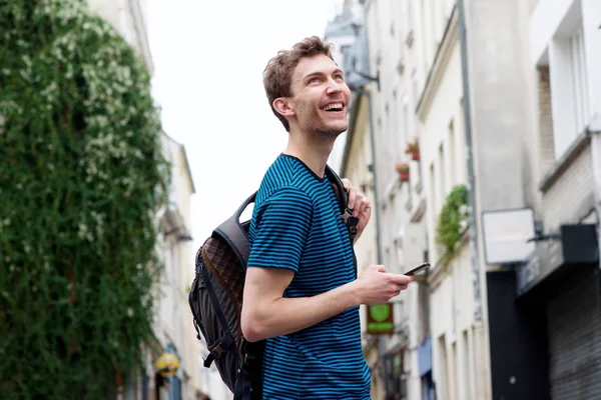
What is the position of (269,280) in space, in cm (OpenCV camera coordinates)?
(-8, 21, 359)

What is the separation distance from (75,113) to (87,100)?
0.35 meters

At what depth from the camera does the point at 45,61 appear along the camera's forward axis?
87.9 ft

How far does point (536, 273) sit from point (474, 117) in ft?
12.4

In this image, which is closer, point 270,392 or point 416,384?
point 270,392

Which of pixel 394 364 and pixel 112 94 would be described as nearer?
pixel 112 94

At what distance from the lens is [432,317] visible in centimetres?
2812

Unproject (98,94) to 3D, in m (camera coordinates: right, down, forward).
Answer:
(-3.93, -2.06, 27.19)

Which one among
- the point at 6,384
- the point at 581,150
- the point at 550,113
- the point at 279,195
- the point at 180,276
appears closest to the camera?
the point at 279,195

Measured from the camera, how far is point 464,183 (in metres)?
22.0

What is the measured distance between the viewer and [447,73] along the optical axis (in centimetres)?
2358

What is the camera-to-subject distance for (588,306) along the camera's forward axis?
15.0 meters

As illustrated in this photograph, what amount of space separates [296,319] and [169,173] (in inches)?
964

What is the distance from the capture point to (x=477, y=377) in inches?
811

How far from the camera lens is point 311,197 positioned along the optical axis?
12.1ft

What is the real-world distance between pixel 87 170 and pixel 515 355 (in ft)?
35.3

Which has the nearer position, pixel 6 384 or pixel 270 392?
pixel 270 392

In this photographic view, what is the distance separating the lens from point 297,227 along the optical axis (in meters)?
3.61

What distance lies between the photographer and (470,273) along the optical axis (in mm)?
21422

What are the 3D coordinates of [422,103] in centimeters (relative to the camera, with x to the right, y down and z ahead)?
(237, -188, 2725)

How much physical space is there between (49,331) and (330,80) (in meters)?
23.1

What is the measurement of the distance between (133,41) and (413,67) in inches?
451

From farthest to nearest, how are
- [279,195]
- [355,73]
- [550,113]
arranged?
1. [355,73]
2. [550,113]
3. [279,195]
